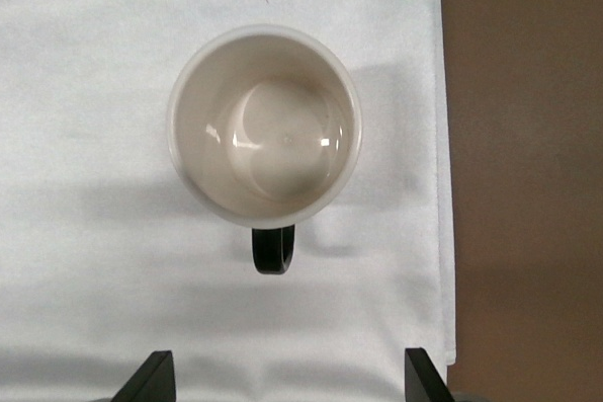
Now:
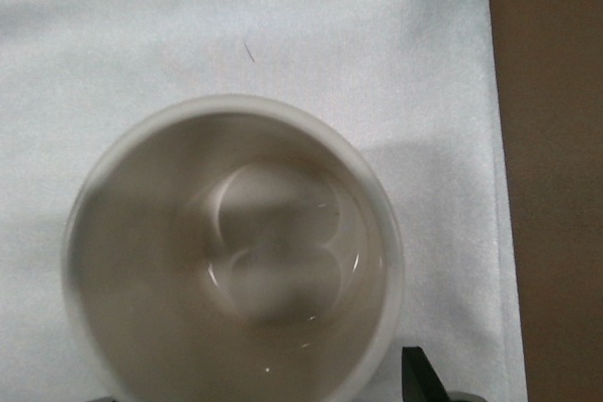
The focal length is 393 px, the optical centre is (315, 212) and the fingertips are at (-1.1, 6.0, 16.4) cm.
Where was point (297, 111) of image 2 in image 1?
[308, 37]
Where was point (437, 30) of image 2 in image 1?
out of view
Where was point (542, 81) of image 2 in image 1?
[474, 18]
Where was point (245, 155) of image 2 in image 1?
[263, 73]
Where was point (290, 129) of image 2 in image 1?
[303, 49]
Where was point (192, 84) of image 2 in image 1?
[223, 19]
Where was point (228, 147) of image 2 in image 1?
[251, 65]
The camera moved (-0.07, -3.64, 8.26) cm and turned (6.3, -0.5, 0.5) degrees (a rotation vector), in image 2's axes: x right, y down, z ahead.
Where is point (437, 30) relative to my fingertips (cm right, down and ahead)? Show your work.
Match in image 1: out of view, so can't triangulate
Depth ≈ 18.4 cm
Right of the camera = (x − centre x) × depth ÷ focal length = (437 − 315) × 18.4 ÷ 393 = 5.7 cm
Down from the camera = (y − centre y) × depth ÷ focal length = (30 − 212) × 18.4 ÷ 393 = -8.5 cm
From the fingertips = (right, down, depth) − fingertips = (5.7, -8.5, 18.4) − (-1.1, 6.0, 16.4) = (6.8, -14.5, 2.0) cm
Would the fingertips close on that exact spot? no
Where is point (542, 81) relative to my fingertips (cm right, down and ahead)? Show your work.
Match in image 1: (474, 18)
Lens distortion: small
Without the rotation = (474, 18) rotated by (-6.3, 0.5, -0.5) degrees = (469, 67)
Parallax in x = 469 − 542 = -73 px
Pixels from centre = 469 − 315 = 154 px
Depth = (focal length × move right − pixels from centre × move ahead) ÷ parallax = (393 × (-0.07) − 154 × 8.26) ÷ (-73) = (-27.51 − 1272.04) ÷ (-73) = -1299.55 ÷ (-73) = 17.8 cm
Right of the camera = (x − centre x) × depth ÷ focal length = (542 − 315) × 17.8 ÷ 393 = 10.3 cm
Down from the camera = (y − centre y) × depth ÷ focal length = (81 − 212) × 17.8 ÷ 393 = -5.9 cm
From the fingertips = (right, down, depth) − fingertips = (10.3, -5.9, 17.8) − (-1.1, 6.0, 16.4) = (11.4, -11.9, 1.4) cm
Would the fingertips close on that exact spot? no
